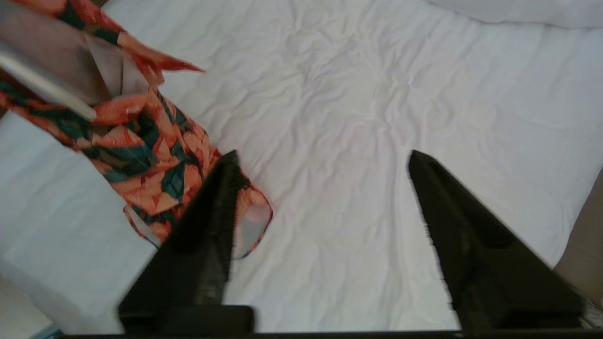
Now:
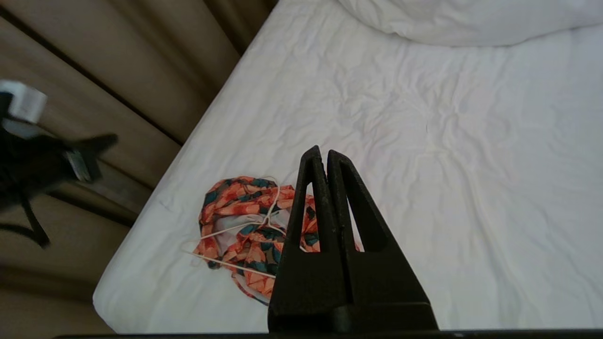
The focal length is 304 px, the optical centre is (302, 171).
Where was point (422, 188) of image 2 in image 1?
[350, 159]
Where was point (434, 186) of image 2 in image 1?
[362, 160]
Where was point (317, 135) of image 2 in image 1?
[253, 67]
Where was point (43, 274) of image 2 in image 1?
out of view
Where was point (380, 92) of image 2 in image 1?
[338, 34]
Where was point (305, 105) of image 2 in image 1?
[247, 23]
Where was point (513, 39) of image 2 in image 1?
[491, 17]
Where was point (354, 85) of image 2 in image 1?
[312, 16]
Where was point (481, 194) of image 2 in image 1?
[403, 180]
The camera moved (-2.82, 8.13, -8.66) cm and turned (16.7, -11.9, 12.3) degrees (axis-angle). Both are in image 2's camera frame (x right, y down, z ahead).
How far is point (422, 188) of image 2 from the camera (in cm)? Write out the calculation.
Same point in image 1: (350, 159)
Lens distortion: small
With the camera's turn undone = (350, 159) rotated by (-16.7, 11.9, -12.3) degrees = (426, 233)
Shift in y = 233 - 188 = 45 px
Pixels from centre = 233 - 171 = 62 px
Depth = (focal length * move down - pixels from centre * move ahead) / shift = (304 * 8.13 - 62 * (-8.66)) / 45 = (2471.52 - (-536.92)) / 45 = 3008.44 / 45 = 66.9 cm
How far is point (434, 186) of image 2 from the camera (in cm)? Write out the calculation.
Same point in image 1: (362, 160)
Lens distortion: small
With the camera's turn undone = (362, 160) rotated by (-16.7, 11.9, -12.3) degrees = (440, 231)
Shift in y = 231 - 186 = 45 px
Pixels from centre = 231 - 171 = 60 px
Depth = (focal length * move down - pixels from centre * move ahead) / shift = (304 * 8.13 - 60 * (-8.66)) / 45 = (2471.52 - (-519.6)) / 45 = 2991.12 / 45 = 66.5 cm
